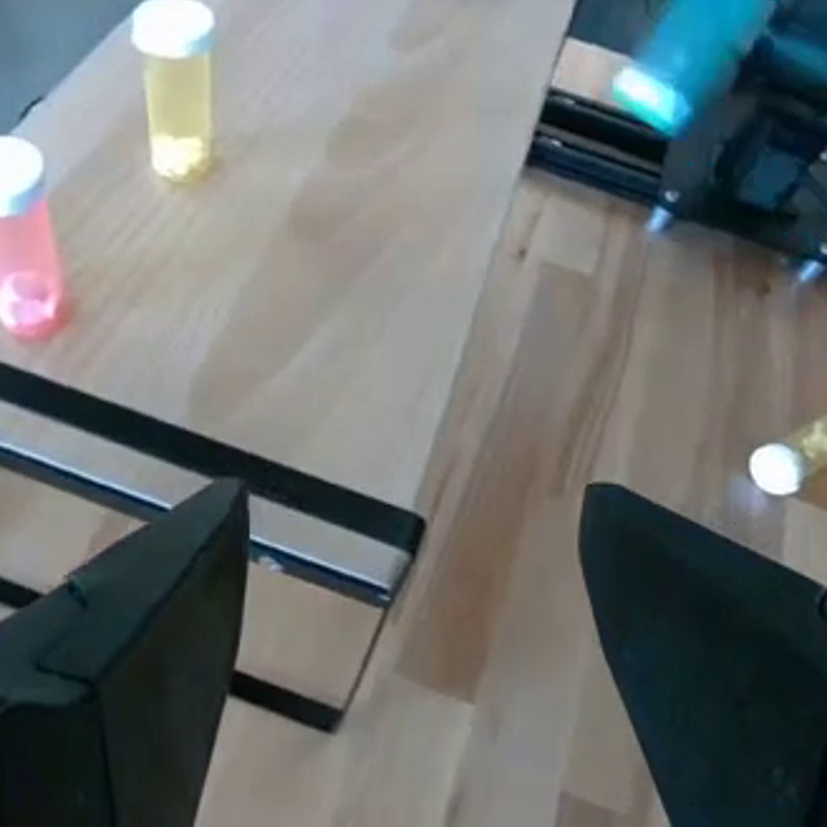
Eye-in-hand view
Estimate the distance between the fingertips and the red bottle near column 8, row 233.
0.175 m

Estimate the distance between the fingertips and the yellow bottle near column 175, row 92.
0.233 m

